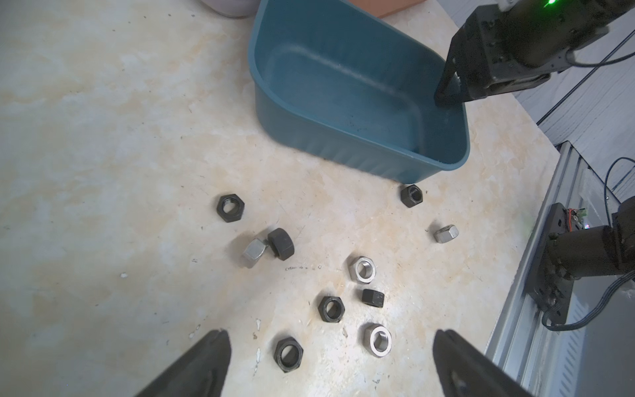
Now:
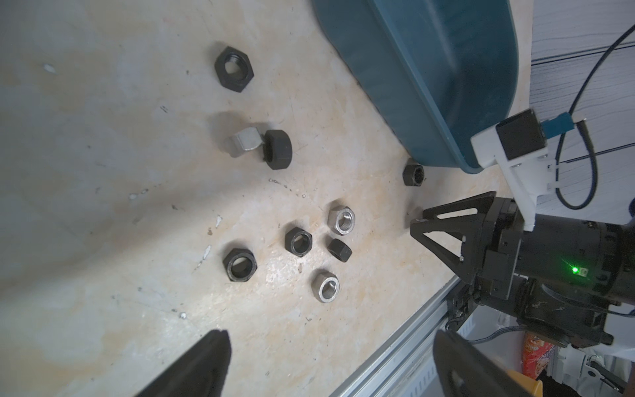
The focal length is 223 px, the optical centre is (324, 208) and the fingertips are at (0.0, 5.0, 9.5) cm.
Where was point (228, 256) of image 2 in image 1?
[276, 351]
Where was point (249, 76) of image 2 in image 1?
[242, 205]
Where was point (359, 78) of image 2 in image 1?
[323, 156]
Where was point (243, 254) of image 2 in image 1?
[286, 343]
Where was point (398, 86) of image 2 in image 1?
[350, 145]
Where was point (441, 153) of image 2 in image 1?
[419, 168]
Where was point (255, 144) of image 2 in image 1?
[260, 250]
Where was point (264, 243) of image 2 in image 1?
[302, 324]
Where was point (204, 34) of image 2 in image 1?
[205, 197]
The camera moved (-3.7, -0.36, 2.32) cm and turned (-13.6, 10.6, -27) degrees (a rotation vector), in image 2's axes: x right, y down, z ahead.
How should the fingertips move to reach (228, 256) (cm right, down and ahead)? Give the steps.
Same point in image 1: (276, 351)
Lens distortion: small, but non-square pixels can throw off triangulation
Depth by eye: about 15.7 cm
Right of the camera: about -6.8 cm
Down from the camera: about 3.2 cm
From the fingertips = (right, down, depth) - fingertips = (-6.8, 3.2, 15.7) - (0.0, 5.0, 9.5) = (-6.8, -1.8, 6.2) cm
Between the fingers? no
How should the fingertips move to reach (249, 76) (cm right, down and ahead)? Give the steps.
Same point in image 1: (242, 205)
Lens distortion: small
With the camera's turn undone = (242, 205) rotated by (13.6, -10.6, 27) degrees = (212, 96)
Parallax in x = 212 - 249 = -37 px
Pixels from centre = 212 - 324 = -112 px
Depth = (focal length * move right - pixels from centre * move ahead) / parallax = (223 * (-3.7) - (-112) * 2.32) / (-37) = (-825.1 - (-259.84)) / (-37) = -565.26 / (-37) = 15.3 cm
Right of the camera: about -5.2 cm
Down from the camera: about -8.6 cm
From the fingertips = (right, down, depth) - fingertips = (-5.2, -8.6, 15.3) - (0.0, 5.0, 9.5) = (-5.2, -13.6, 5.8) cm
Between the fingers? no
